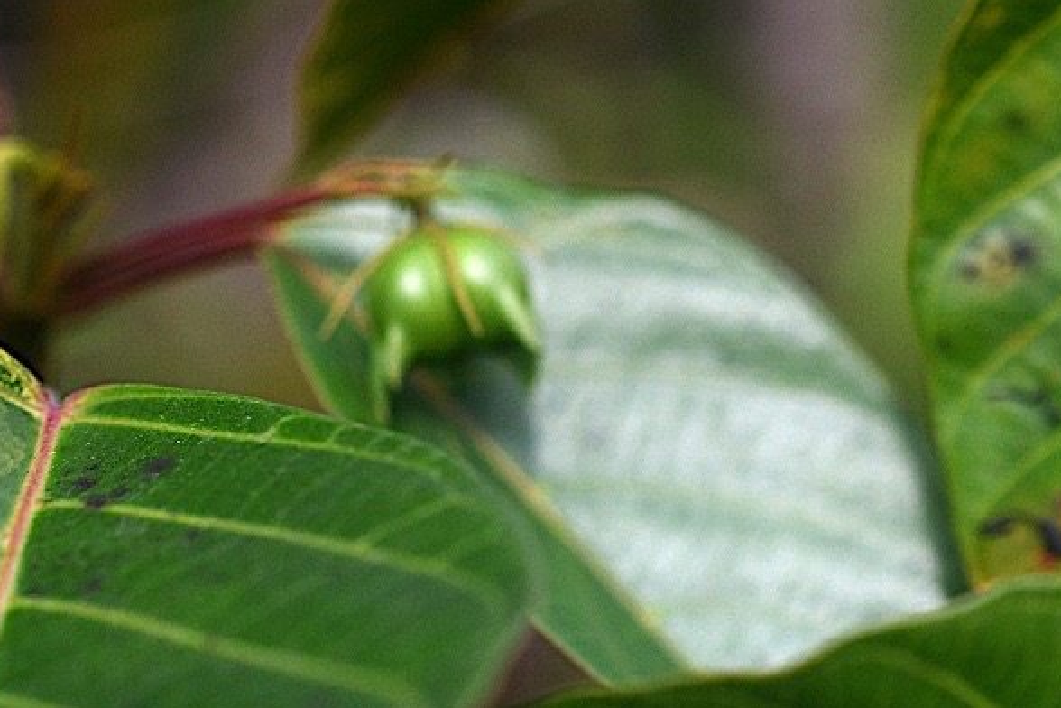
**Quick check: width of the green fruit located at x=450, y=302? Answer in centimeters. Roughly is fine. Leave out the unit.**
1

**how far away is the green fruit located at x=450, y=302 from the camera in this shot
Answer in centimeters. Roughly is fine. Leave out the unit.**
19

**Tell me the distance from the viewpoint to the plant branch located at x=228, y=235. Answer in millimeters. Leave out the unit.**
192

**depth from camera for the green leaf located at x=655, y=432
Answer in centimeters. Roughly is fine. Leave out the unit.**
20

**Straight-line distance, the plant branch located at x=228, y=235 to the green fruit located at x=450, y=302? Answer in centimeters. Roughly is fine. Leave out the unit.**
2

